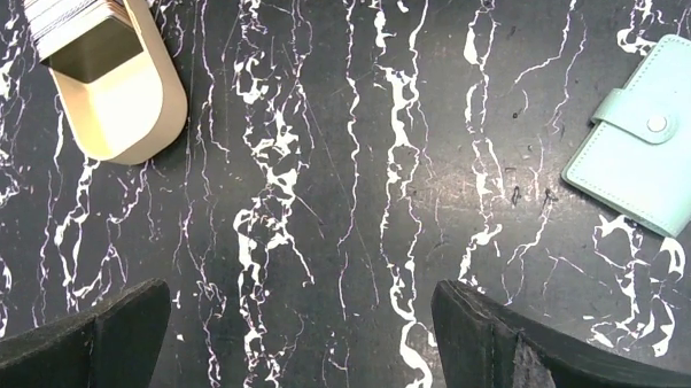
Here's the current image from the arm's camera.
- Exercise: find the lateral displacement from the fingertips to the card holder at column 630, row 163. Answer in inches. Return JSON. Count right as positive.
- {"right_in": 7.9}
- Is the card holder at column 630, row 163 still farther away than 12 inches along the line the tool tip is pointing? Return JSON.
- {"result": false}
